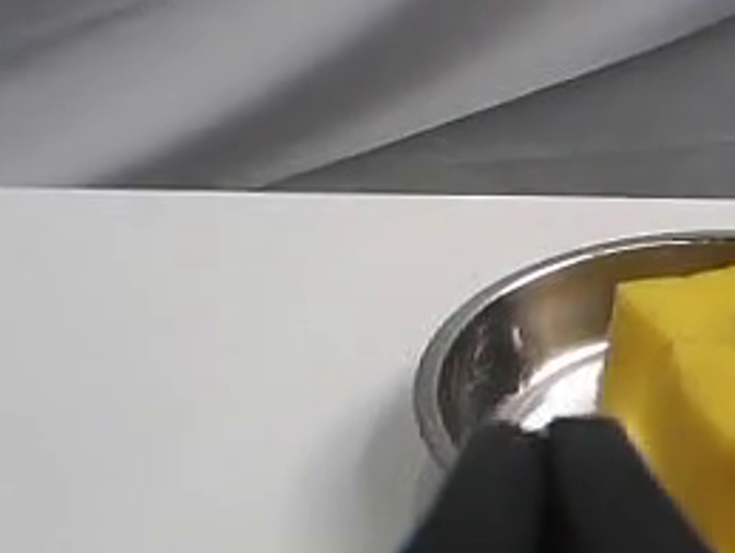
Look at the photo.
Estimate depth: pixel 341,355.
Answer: Maybe 58.1 cm.
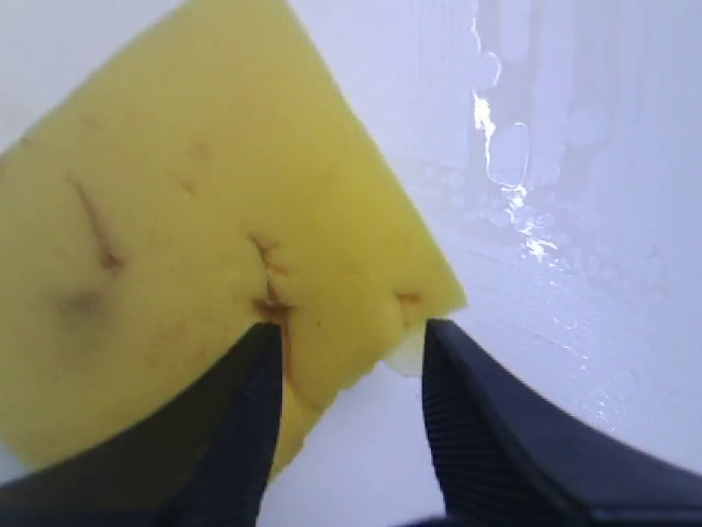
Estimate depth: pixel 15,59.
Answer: Maybe 16.1 cm.
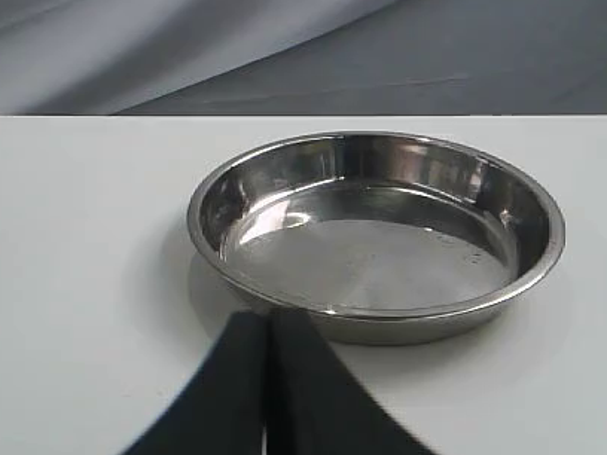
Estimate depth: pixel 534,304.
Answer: Maybe 44.3 cm.
